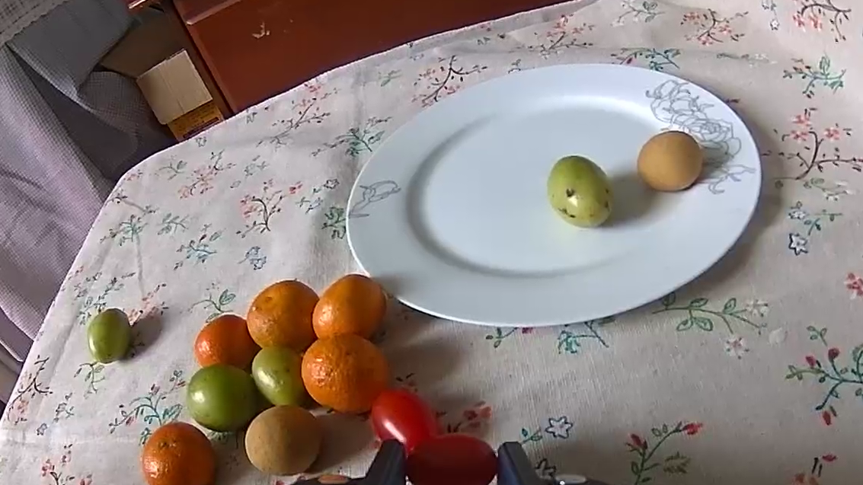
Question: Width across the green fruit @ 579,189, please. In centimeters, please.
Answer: 2.8 centimeters

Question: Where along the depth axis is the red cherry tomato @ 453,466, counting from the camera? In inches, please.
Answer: 5.4 inches

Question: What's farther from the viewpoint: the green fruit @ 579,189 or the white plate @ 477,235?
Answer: the white plate

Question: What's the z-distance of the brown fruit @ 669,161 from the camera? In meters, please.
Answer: 0.228 meters

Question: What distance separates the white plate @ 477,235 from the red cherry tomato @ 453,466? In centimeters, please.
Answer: 14.5 centimeters

